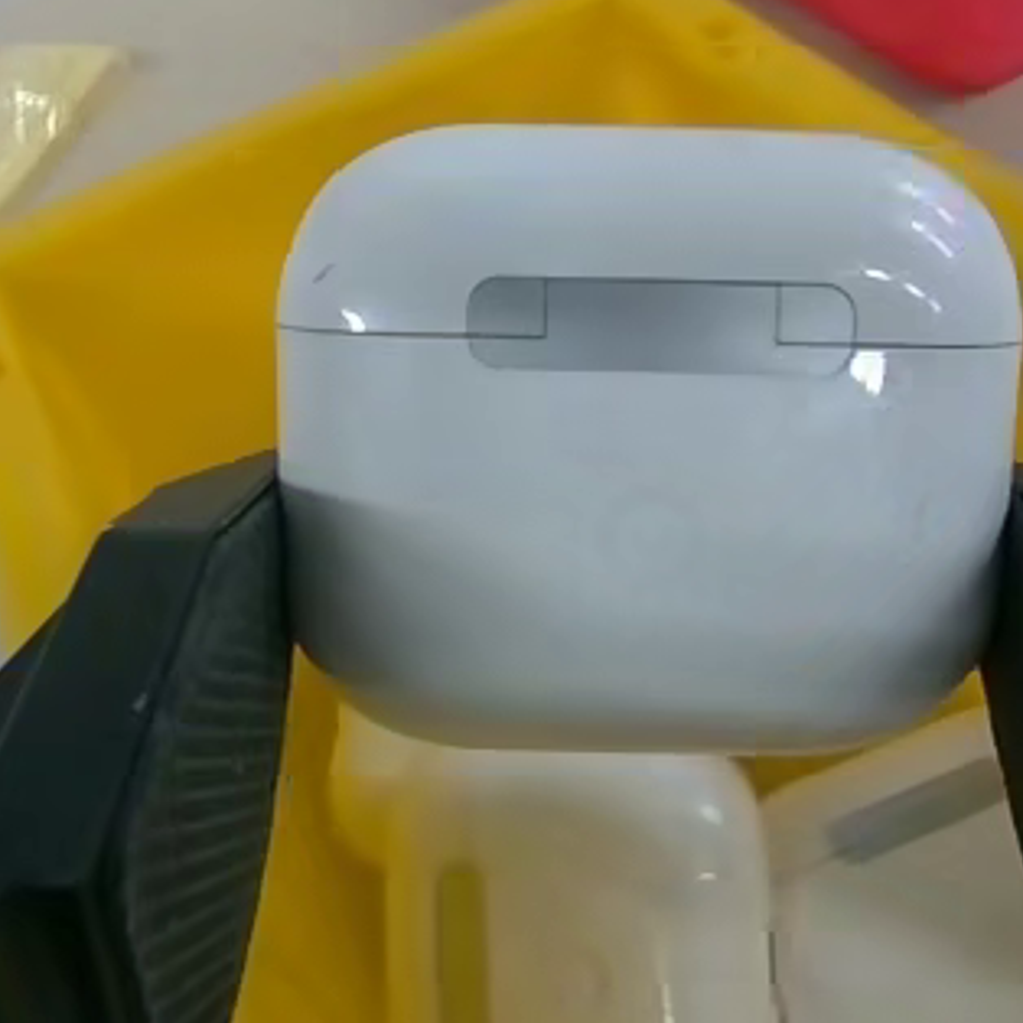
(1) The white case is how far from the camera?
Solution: 8.6 cm.
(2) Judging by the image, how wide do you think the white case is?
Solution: I'd put it at 5.1 cm.
